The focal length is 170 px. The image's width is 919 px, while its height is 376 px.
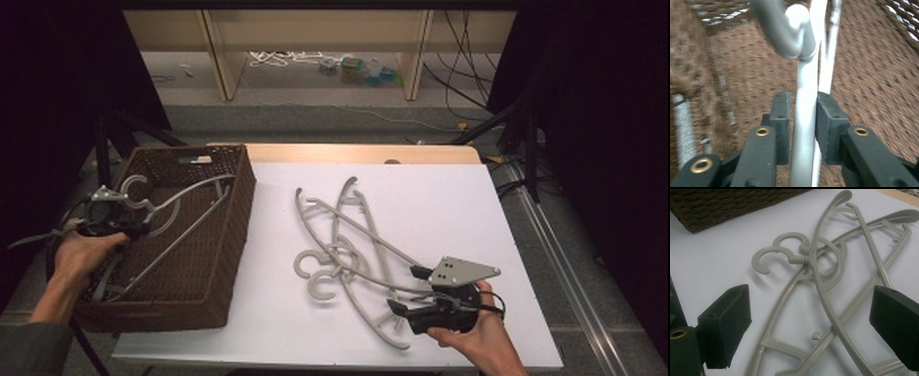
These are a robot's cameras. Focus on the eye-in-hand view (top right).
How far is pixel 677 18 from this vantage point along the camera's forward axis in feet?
0.536

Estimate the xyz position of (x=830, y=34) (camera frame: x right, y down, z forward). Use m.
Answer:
(0.049, -0.081, 0.231)

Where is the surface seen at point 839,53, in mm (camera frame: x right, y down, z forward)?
(58, -52, 220)

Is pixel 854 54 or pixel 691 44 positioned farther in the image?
pixel 854 54

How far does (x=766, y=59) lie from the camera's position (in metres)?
0.220

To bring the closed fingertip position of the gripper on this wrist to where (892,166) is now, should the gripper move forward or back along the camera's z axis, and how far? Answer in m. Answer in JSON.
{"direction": "back", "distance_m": 0.062}

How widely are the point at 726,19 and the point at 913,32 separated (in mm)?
248

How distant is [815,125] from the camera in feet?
0.303

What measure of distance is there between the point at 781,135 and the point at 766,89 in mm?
133

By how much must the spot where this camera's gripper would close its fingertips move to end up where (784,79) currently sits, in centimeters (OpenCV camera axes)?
(-1.7, -2.4, 9.4)

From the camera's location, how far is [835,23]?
237 millimetres

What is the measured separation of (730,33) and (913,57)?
24.5 cm

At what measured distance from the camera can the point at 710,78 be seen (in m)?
0.186

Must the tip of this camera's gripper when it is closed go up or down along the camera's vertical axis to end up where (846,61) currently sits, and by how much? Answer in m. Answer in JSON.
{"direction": "up", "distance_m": 0.048}

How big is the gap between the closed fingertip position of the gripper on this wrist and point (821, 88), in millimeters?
95

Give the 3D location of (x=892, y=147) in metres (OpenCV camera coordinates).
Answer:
(0.100, 0.056, 0.177)

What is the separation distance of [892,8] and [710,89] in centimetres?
25.1

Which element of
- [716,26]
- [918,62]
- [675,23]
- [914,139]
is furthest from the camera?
[716,26]

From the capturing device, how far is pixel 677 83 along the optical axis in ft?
0.406

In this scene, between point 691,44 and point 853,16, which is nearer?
point 691,44

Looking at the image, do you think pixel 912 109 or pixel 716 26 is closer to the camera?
pixel 912 109

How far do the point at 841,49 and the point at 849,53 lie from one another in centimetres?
1.1

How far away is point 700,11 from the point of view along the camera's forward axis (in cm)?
21.7

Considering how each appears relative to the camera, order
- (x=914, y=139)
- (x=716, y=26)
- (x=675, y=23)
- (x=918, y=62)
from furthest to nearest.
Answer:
(x=716, y=26) → (x=918, y=62) → (x=914, y=139) → (x=675, y=23)

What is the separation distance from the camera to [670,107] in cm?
10.8

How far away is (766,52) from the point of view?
0.735 feet

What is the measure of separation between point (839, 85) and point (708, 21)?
198 millimetres
